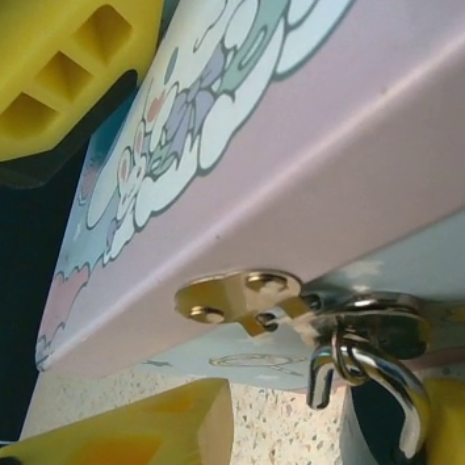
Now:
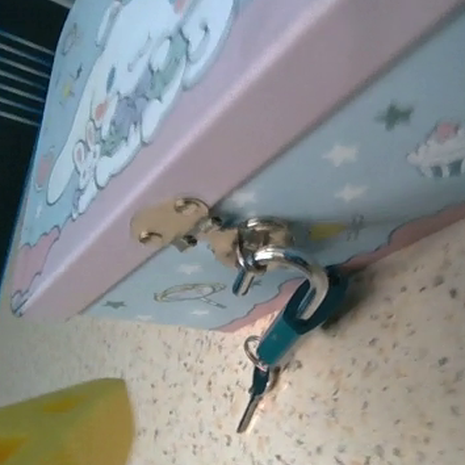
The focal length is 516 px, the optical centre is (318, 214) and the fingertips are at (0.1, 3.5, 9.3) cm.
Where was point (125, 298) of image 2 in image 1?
[171, 360]
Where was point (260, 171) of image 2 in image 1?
[403, 239]
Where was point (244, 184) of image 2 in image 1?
[370, 255]
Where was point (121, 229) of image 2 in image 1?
[160, 302]
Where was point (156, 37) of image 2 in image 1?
out of view
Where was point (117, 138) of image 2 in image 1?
[166, 153]
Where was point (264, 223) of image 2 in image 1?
[383, 304]
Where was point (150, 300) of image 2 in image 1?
[204, 363]
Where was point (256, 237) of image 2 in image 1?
[366, 322]
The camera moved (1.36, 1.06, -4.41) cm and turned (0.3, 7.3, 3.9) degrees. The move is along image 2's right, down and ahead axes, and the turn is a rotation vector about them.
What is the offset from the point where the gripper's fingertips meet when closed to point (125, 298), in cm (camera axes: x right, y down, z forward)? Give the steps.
Same point in image 1: (171, 360)
Lens distortion: small
Corrected for the turn = (171, 360) rotated by (-0.3, -7.3, -3.9) degrees = (108, 382)
Parallax in y = 382 - 298 = 84 px
Pixels from centre = 382 - 214 = 168 px
Depth = (focal length × move down - pixels from centre × move ahead) / parallax = (516 × 1.06 - 168 × (-4.41)) / 84 = (546.96 - (-740.88)) / 84 = 1287.84 / 84 = 15.3 cm
Right of the camera = (x - centre x) × depth / focal length = (125 - 318) × 15.3 / 516 = -5.7 cm
Down from the camera = (y - centre y) × depth / focal length = (298 - 214) × 15.3 / 516 = 2.5 cm
Offset = (right, down, depth) - fingertips = (-5.7, 2.5, 15.3) - (0.1, 3.5, 9.3) = (-5.8, -1.0, 6.0) cm
Between the fingers? no
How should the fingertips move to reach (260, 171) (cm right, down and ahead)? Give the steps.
Same point in image 1: (403, 239)
Lens distortion: small
Corrected for the turn = (403, 239) rotated by (-0.3, -7.3, -3.9) degrees = (338, 238)
Parallax in x = 338 - 260 = 78 px
Pixels from centre = 338 - 318 = 20 px
Depth = (focal length × move right - pixels from centre × move ahead) / parallax = (516 × 1.36 - 20 × (-4.41)) / 78 = (701.76 - (-88.2)) / 78 = 789.96 / 78 = 10.1 cm
Right of the camera = (x - centre x) × depth / focal length = (260 - 318) × 10.1 / 516 = -1.1 cm
Down from the camera = (y - centre y) × depth / focal length = (171 - 214) × 10.1 / 516 = -0.8 cm
Offset = (right, down, depth) - fingertips = (-1.1, -0.8, 10.1) - (0.1, 3.5, 9.3) = (-1.2, -4.3, 0.8) cm
Between the fingers? no
